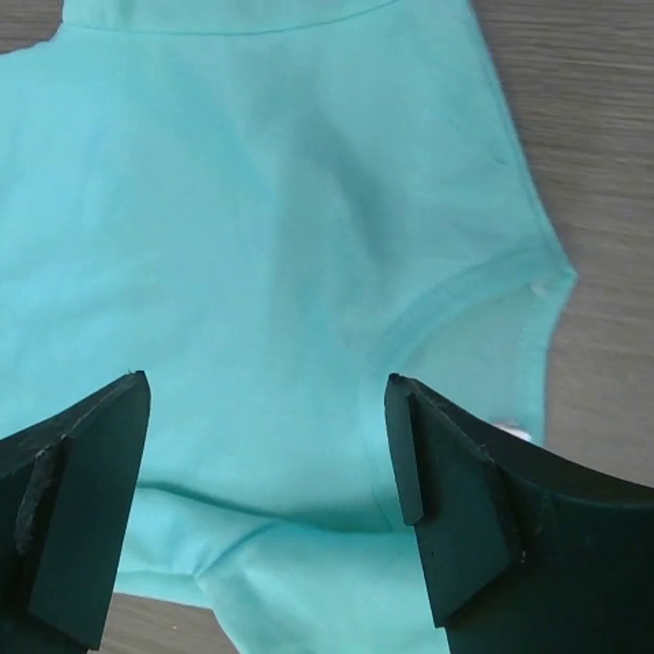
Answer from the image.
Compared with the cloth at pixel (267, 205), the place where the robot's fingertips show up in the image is lower.
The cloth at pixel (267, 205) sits 13.8 centimetres from the gripper's fingertips.
